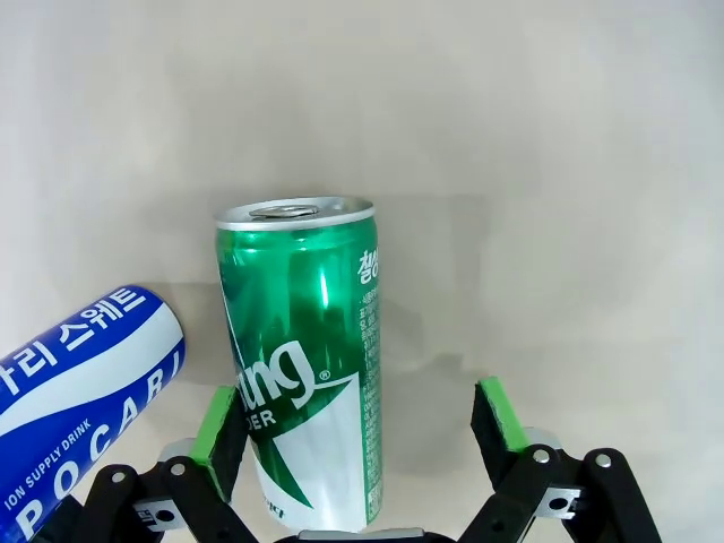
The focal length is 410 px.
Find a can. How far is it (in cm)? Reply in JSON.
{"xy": [298, 259], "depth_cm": 10.3}
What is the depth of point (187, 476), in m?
0.087
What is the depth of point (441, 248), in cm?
15.2
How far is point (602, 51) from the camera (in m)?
0.119
